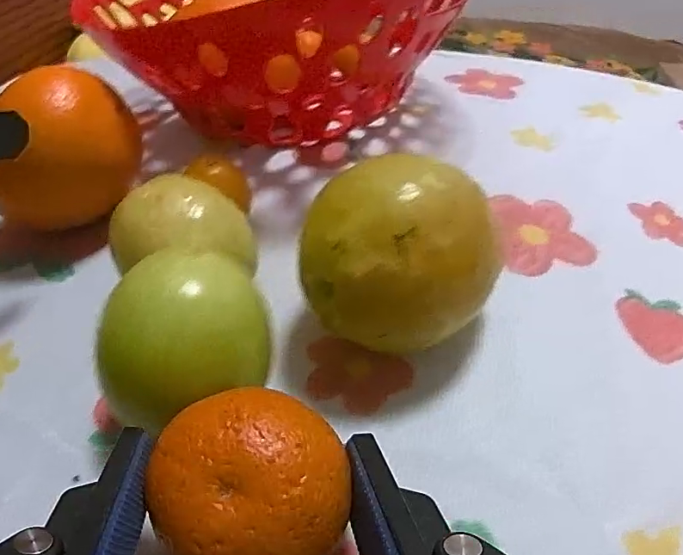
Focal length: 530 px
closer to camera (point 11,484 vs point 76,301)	point 11,484
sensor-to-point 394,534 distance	82 millimetres
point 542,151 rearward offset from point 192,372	153 millimetres
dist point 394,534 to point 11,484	131 millimetres
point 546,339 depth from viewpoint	179 millimetres
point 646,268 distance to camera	204 millimetres
